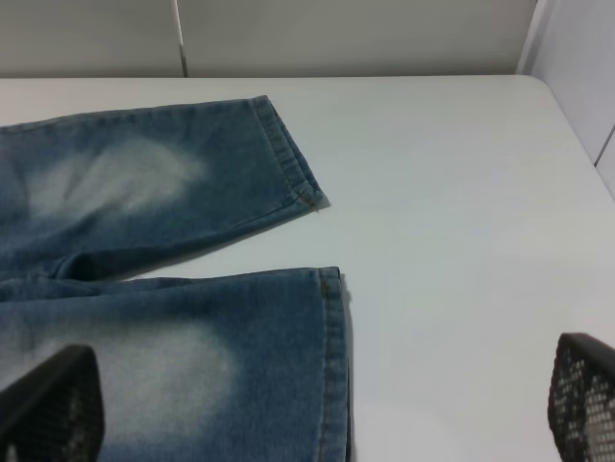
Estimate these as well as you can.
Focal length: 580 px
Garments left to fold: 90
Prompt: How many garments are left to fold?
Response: 90 garments

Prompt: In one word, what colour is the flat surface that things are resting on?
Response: White

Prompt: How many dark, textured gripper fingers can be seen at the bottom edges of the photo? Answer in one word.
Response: Two

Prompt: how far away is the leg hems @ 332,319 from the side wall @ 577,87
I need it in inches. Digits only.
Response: 16

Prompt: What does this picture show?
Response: The two legs of a faded blue denim garment lie spread out on a plain white surface, with gripper fingers at the lower corners.

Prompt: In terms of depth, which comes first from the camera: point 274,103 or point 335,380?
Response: point 335,380

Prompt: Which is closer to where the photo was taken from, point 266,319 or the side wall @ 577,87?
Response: point 266,319

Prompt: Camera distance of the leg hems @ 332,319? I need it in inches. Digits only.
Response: 18

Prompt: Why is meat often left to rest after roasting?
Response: Resting lets the juices settle back through the meat so that less is lost when it is cut.

